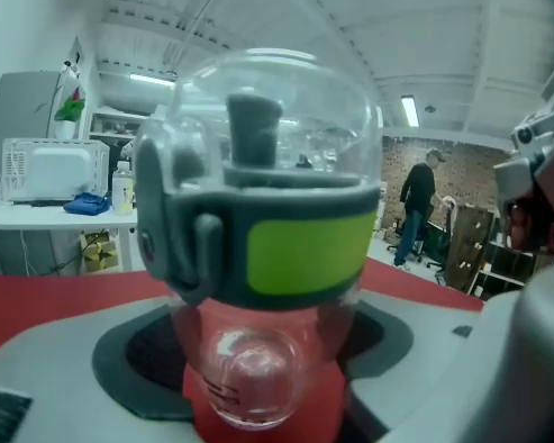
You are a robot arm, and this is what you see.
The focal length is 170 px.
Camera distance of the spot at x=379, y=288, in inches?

15.9 inches

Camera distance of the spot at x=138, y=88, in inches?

93.6 inches

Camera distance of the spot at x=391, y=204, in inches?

153.6 inches

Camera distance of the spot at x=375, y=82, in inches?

90.7 inches

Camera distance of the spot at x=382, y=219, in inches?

159.5 inches

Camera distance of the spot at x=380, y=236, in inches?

153.7 inches

